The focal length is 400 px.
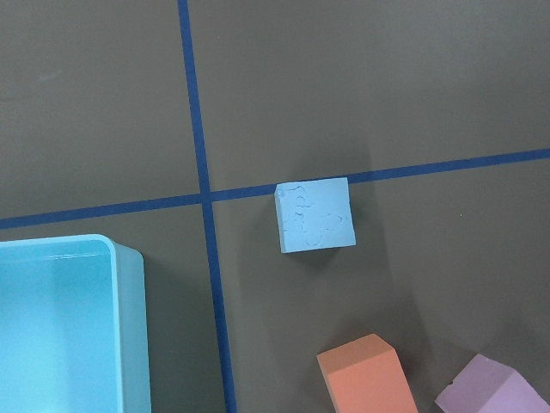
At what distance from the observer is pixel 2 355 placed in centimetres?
36.4

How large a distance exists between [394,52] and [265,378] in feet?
1.16

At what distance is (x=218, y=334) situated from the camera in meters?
0.38

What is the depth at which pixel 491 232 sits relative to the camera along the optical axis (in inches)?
15.78

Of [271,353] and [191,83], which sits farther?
[191,83]

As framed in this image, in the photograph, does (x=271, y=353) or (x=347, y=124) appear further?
(x=347, y=124)

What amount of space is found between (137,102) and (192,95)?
0.06 metres

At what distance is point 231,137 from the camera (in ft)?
1.31

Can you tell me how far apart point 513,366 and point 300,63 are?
0.37m

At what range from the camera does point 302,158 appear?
0.40 m

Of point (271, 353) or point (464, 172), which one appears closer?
point (271, 353)

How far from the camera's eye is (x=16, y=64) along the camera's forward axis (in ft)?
1.31

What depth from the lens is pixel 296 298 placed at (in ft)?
1.26

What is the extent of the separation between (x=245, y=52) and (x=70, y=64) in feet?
0.58

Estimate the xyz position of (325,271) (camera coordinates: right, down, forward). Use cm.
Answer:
(4.9, 6.2, 38.9)

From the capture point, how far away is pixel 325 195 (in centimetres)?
33.9

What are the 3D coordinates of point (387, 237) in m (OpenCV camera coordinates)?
(0.111, 0.029, 0.396)

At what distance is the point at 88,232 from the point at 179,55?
0.651 ft

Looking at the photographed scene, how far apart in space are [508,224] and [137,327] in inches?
14.46

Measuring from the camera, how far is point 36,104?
1.295 ft

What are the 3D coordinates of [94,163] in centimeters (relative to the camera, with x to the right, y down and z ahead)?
(-17.6, -4.3, 39.1)
